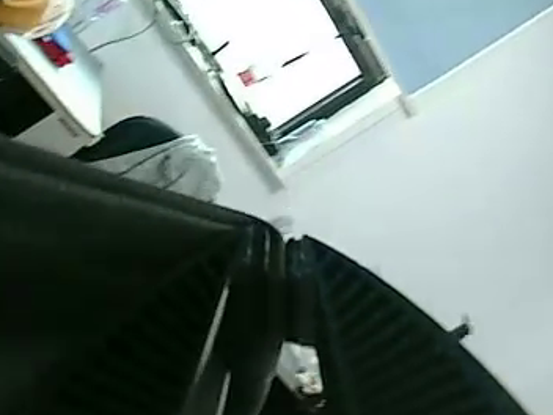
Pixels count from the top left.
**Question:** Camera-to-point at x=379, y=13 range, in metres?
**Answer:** 2.89m

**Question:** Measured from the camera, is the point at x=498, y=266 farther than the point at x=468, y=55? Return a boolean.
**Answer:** true

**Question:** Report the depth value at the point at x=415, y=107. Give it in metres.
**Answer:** 3.12m

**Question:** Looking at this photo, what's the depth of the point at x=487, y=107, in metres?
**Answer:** 3.15m

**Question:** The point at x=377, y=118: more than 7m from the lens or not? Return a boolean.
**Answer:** false

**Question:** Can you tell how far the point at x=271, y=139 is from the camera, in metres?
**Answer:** 3.24m

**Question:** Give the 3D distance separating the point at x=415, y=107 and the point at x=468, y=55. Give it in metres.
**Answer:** 0.32m

